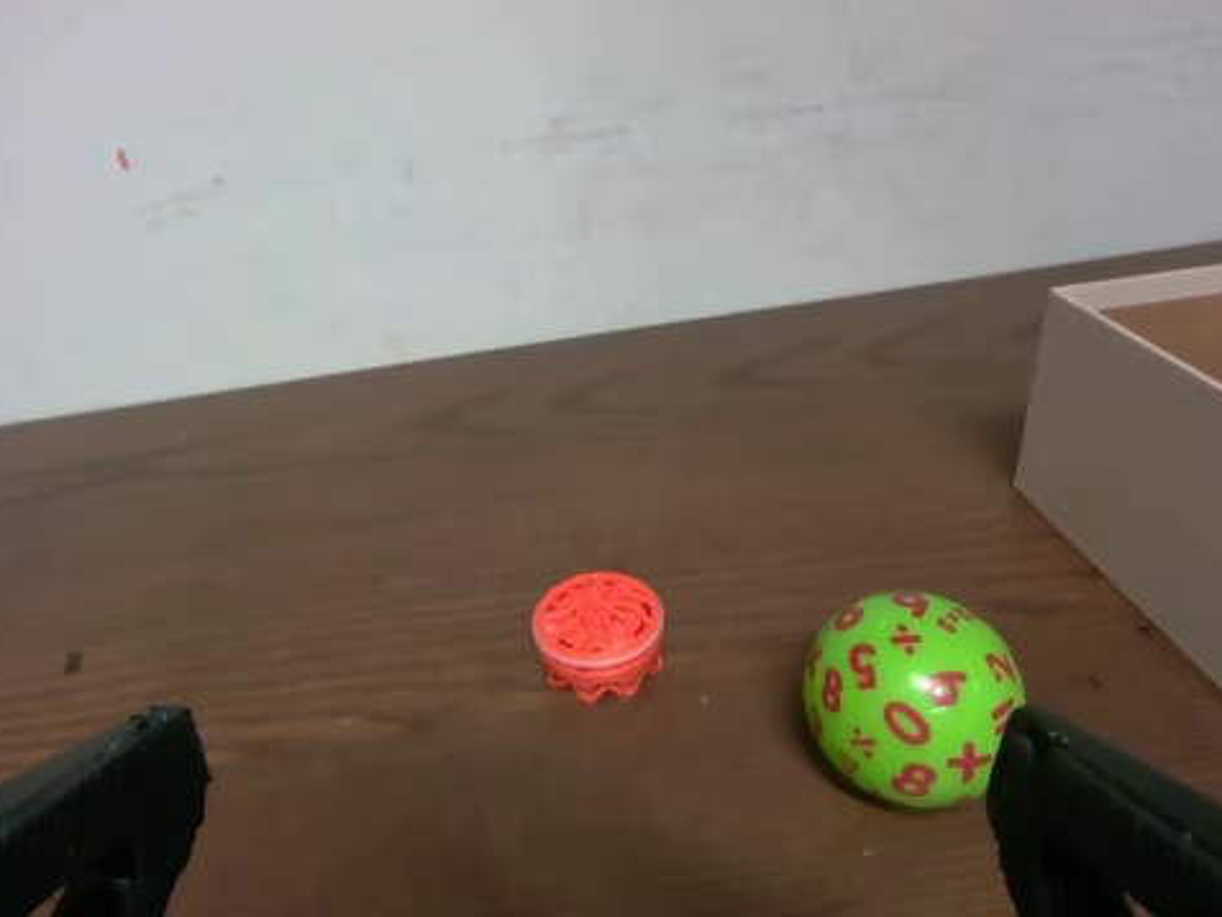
Prompt: In the wrist camera image, does the orange disc need to be moved right or left to be at the ball?
Response: right

Prompt: Is the orange disc too wide for fingers limited to a 90 millimeters opening?
Response: no

